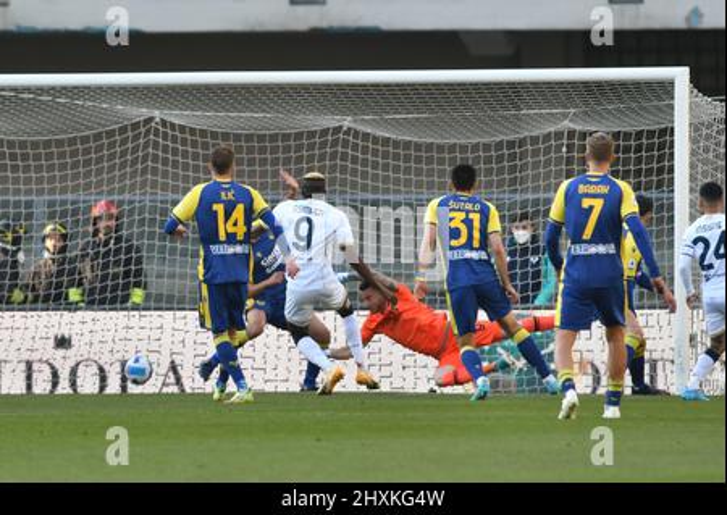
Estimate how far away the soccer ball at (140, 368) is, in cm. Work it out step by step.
Edges: (138, 353), (138, 384)
True span ≈ 27.8 cm
Span in pixels = 384 - 353 = 31 px
Focal length ≈ 1960 px
Distance = focal length × true span / span in pixels = 1960 × 27.8 / 31 = 1757.7 cm
